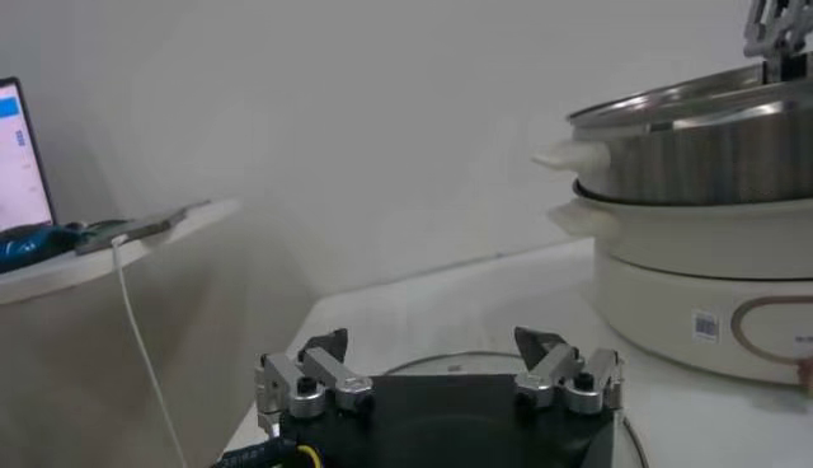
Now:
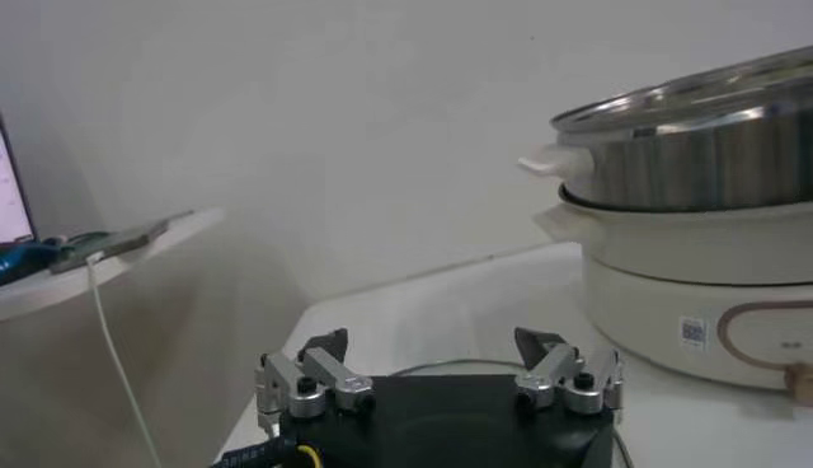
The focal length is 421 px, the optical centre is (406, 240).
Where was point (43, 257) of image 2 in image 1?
[66, 240]
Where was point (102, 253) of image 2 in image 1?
[126, 236]
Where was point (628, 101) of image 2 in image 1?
[645, 99]
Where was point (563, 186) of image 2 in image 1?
[577, 181]
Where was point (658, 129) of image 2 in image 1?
[675, 123]
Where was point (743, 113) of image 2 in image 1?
[761, 108]
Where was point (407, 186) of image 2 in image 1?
[419, 182]
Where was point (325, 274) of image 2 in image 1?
[336, 267]
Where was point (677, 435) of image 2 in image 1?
[688, 427]
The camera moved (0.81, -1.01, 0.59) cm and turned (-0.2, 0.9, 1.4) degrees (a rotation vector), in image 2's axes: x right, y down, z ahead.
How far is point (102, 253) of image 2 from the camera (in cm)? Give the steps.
In image 1: (126, 236)
Lens distortion: small
Corrected for the turn = (126, 236) rotated by (0.2, -0.9, -1.4) degrees = (116, 241)
Disparity in x = 116 − 102 = 14 px
Pixels from centre = 116 − 406 = -290 px
Depth = (focal length × move right − pixels from centre × move ahead) ÷ disparity = (421 × 0.81 − (-290) × 0.59) ÷ 14 = (341.01 − (-171.1)) ÷ 14 = 512.11 ÷ 14 = 36.6 cm
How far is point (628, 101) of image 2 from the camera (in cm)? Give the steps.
In image 1: (645, 99)
Lens distortion: small
Corrected for the turn = (645, 99) rotated by (0.2, -0.9, -1.4) degrees = (633, 93)
Disparity in y = 93 − 101 = -8 px, too small to triangulate
Depth by eye ≈ 48.2 cm
